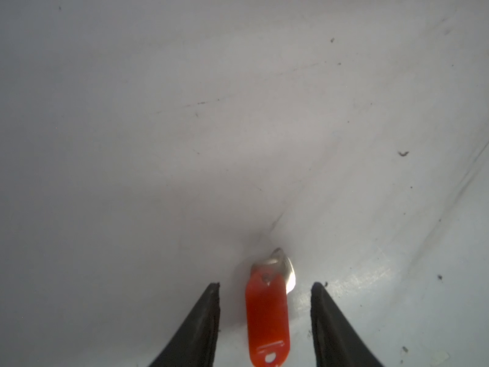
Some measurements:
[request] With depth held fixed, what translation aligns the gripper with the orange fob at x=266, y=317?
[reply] right by 0.2 centimetres and down by 2.1 centimetres
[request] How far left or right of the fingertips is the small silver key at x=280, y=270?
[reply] right by 0.9 centimetres
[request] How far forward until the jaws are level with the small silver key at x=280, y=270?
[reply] 2.0 centimetres
